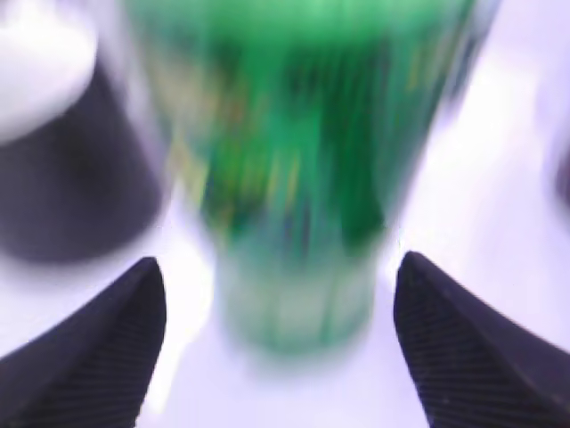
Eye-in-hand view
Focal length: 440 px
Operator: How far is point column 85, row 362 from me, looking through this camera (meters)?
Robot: 0.075 m
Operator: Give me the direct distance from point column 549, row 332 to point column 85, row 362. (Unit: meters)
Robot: 0.164 m
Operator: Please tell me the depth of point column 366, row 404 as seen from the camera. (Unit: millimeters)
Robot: 147 mm
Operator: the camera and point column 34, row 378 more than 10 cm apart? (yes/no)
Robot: no
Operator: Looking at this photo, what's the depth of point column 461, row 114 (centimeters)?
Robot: 27.1 cm
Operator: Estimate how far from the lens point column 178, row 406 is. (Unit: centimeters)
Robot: 14.8 cm
